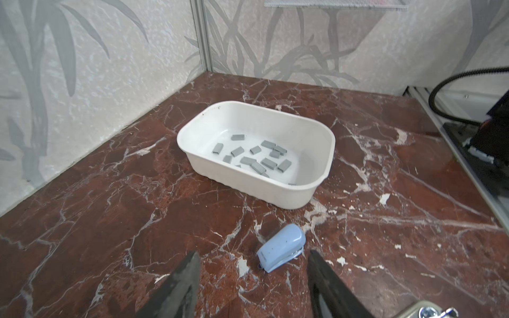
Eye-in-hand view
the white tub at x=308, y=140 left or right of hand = right
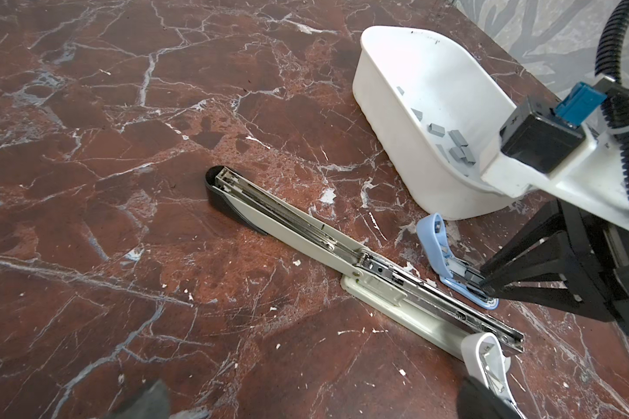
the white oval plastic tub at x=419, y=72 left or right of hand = right
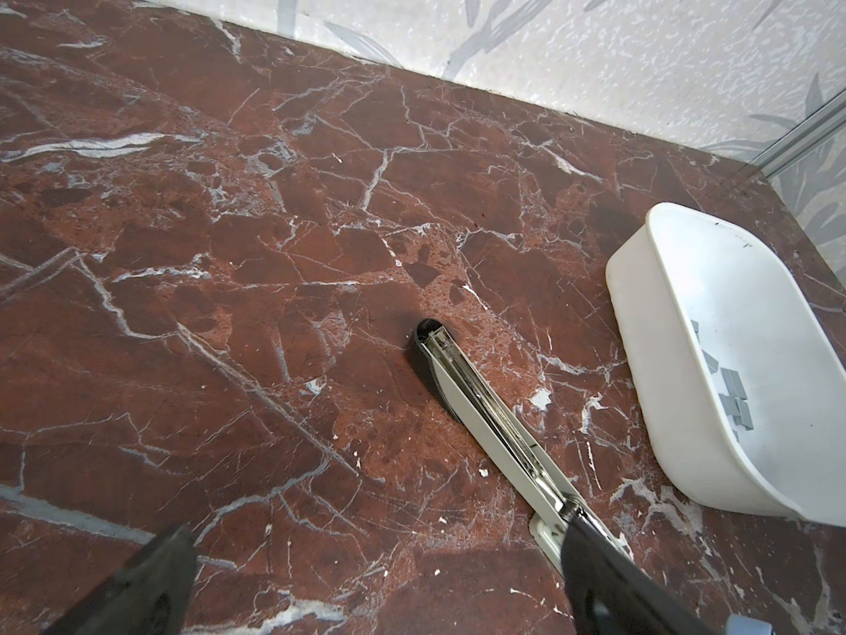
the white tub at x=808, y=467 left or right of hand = right
